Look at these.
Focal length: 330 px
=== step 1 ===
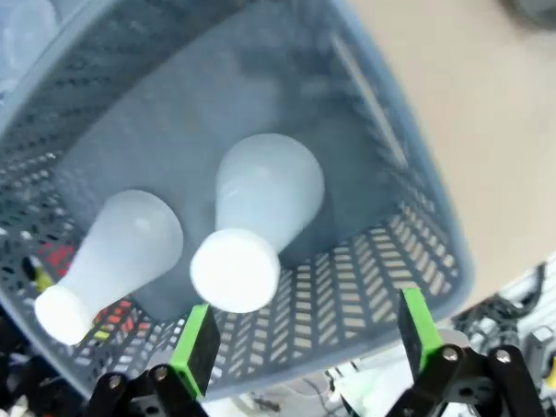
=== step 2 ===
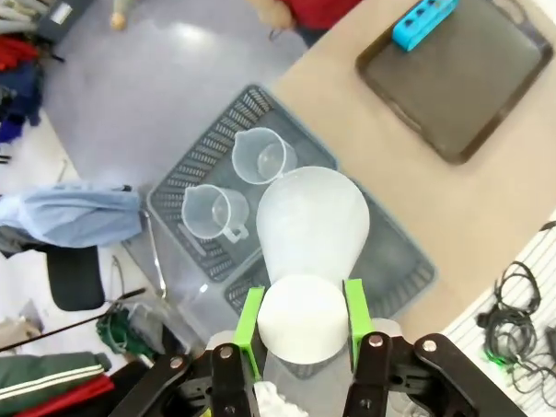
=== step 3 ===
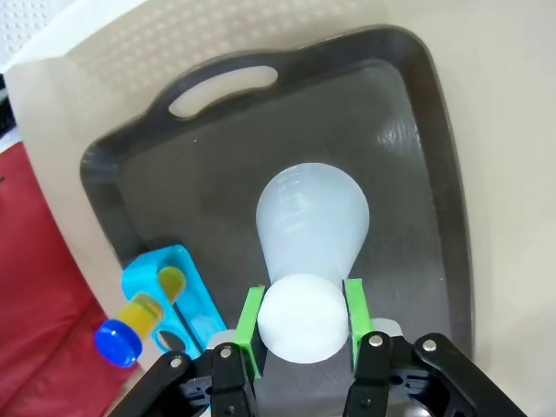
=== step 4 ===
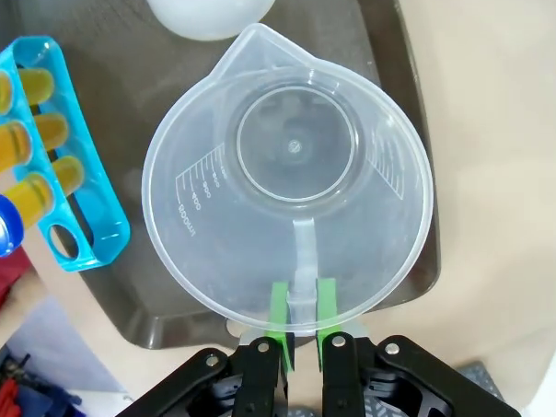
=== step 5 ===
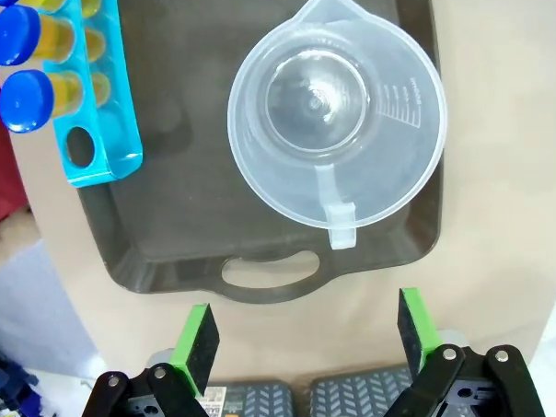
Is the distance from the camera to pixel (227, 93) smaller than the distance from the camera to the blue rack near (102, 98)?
No
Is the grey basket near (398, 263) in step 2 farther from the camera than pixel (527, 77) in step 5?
Yes
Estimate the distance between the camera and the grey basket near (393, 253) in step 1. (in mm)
222 mm
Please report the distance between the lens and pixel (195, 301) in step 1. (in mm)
318 mm
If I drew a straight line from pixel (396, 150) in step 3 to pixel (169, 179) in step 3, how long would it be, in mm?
182 mm
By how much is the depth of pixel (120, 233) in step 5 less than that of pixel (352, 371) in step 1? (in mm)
240 mm
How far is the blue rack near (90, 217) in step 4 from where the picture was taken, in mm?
238 mm
